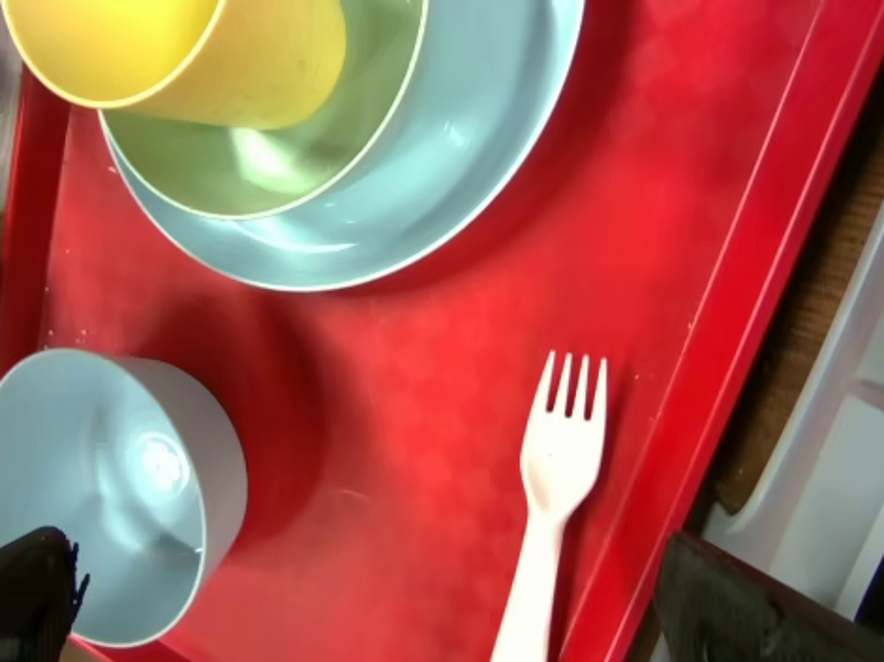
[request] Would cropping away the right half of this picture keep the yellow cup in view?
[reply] Yes.
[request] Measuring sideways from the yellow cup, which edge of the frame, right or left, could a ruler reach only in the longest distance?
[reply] Right.
